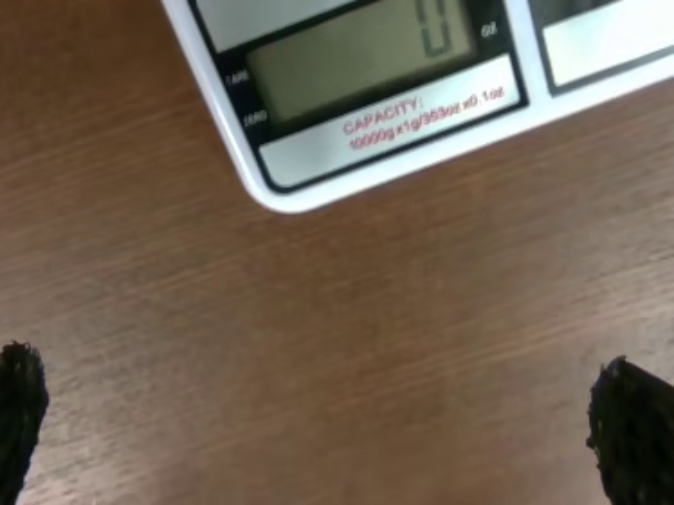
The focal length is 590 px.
Input: The scale located at (426, 0) is to the right of the end effector, true?
(A) No (B) Yes
Output: (B) Yes
Input: Advance the TCP 10 centimetres along its approach direction: would it remain short of the scale located at (426, 0)?
(A) Yes (B) No
Output: (B) No
Input: From the camera's perspective on the wrist, up or down to point at the scale located at (426, 0)?
(A) down (B) up
Output: (B) up
